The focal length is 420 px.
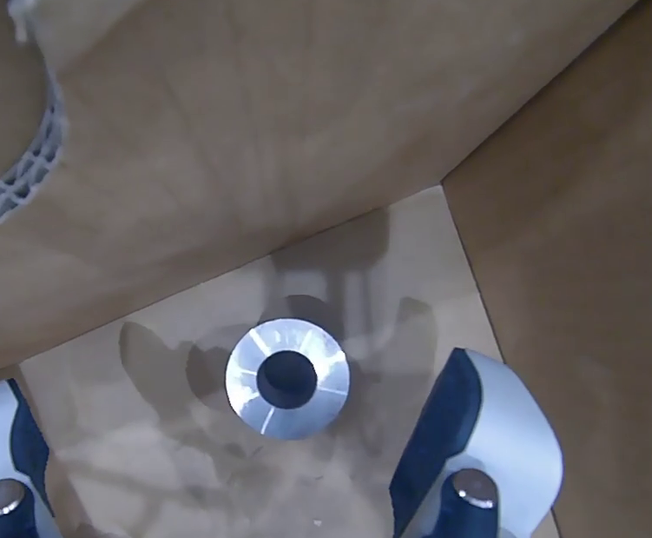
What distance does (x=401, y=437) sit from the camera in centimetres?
18.6

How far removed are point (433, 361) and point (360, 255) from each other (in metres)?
0.06

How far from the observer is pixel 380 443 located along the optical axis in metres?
0.18

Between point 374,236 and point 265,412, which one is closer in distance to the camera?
point 265,412

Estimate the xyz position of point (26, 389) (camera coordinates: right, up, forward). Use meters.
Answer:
(-0.142, -0.057, 0.172)

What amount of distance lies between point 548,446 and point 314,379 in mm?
66

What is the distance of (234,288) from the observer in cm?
18.5

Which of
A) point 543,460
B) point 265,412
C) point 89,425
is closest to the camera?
point 543,460

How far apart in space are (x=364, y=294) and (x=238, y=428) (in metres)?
0.08

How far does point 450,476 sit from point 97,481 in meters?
0.17

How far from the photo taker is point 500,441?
8.6cm

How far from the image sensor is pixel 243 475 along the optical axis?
179mm

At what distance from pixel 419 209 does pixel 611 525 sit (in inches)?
5.23

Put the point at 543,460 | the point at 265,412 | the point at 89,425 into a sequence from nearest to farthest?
1. the point at 543,460
2. the point at 265,412
3. the point at 89,425

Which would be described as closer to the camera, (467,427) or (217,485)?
(467,427)

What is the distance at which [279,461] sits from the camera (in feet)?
0.59

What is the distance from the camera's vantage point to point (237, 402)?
0.13 metres

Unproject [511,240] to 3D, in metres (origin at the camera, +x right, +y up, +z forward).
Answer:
(0.059, 0.008, 0.154)

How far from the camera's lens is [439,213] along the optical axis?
194mm

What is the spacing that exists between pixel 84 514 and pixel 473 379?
0.19 metres

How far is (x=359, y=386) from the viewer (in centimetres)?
18.7

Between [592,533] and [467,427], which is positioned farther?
[592,533]

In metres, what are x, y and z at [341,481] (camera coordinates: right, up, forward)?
(0.007, -0.097, 0.183)
